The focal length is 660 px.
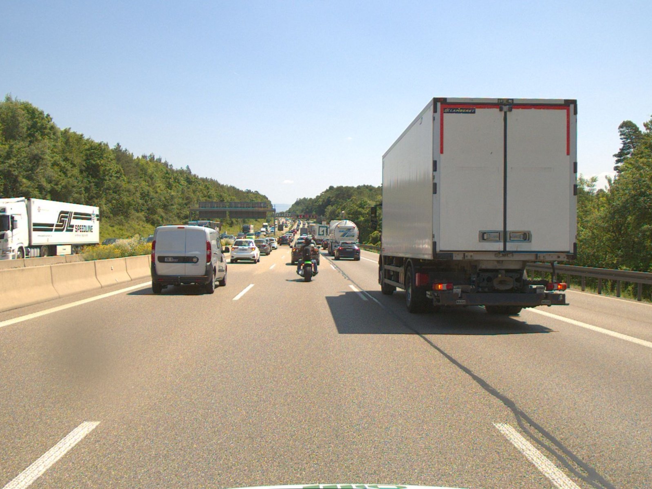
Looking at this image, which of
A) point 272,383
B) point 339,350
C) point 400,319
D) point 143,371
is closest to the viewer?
point 272,383

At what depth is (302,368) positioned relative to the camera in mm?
7936

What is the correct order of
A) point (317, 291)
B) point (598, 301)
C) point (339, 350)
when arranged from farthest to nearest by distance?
1. point (317, 291)
2. point (598, 301)
3. point (339, 350)

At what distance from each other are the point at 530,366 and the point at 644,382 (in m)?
1.32

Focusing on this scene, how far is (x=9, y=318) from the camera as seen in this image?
12.6m

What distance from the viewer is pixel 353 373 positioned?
7590 millimetres

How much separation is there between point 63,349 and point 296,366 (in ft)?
11.4

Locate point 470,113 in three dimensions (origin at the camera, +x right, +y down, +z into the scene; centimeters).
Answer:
(249, -215, 1136)

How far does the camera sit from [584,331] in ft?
37.7

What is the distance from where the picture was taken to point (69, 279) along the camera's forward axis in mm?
17824

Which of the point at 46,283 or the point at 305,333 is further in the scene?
the point at 46,283

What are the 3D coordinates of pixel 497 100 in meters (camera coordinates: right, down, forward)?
(2.96, -2.37, 11.36)

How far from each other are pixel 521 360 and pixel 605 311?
754 cm

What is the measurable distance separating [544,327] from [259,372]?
6.49 metres

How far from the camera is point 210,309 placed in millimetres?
14647

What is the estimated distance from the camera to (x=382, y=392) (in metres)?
6.84

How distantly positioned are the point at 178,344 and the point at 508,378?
4.79 metres

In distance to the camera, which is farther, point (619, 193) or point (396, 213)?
point (619, 193)

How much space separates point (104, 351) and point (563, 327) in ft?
26.1

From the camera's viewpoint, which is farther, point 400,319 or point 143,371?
point 400,319

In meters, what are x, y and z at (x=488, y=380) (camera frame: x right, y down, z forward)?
(1.81, 1.44, 7.34)

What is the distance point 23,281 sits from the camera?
586 inches

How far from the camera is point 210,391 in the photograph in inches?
262
